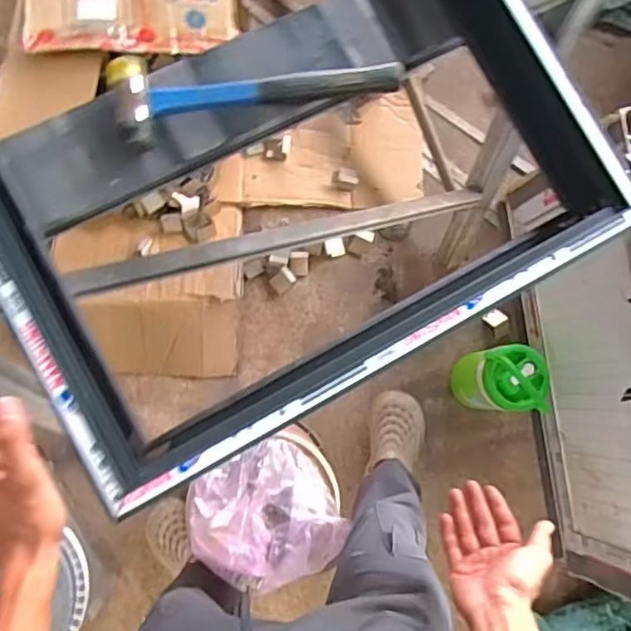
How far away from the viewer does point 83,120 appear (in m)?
0.61

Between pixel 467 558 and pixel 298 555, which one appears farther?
pixel 298 555

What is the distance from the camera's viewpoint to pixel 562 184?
0.65 metres

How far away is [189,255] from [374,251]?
69.9 cm

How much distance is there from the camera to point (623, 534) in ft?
3.76

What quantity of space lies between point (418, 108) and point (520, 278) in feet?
2.85

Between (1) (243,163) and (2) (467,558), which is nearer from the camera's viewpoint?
(2) (467,558)

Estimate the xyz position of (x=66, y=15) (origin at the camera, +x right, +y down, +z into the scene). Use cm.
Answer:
(-47.6, -57.5, 115.9)

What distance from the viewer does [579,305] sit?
1231 mm

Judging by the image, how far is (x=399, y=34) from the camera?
0.68 metres

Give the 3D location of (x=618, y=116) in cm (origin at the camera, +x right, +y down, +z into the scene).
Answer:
(52.1, -34.2, 104.1)

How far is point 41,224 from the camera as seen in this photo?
1.954 ft

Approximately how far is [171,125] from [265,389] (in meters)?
0.28

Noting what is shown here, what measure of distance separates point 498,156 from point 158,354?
82.9 centimetres

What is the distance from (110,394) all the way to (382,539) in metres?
0.43

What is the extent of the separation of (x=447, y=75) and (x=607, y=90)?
1.531 feet

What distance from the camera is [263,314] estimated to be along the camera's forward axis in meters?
1.42

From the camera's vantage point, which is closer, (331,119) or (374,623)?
(374,623)

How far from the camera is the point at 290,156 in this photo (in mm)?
1443

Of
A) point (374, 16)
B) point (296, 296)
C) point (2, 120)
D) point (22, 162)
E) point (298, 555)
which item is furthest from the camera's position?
point (296, 296)

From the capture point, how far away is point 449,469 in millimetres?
1432

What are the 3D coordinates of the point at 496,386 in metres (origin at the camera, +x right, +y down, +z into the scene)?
(0.361, 0.141, 1.202)

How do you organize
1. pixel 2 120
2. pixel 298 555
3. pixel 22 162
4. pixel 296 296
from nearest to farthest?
pixel 22 162, pixel 298 555, pixel 2 120, pixel 296 296
